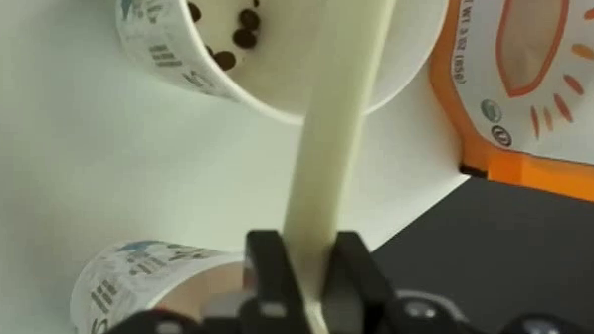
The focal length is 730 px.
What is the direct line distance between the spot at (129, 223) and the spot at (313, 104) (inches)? Roughly 7 inches
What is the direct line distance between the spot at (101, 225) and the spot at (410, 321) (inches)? Roughly 8 inches
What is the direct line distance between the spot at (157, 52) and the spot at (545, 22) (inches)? Roughly 6 inches
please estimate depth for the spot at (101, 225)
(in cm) Roughly 30 centimeters
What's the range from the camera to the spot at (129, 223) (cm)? Roughly 31 centimeters
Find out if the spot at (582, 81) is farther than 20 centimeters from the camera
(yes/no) Yes
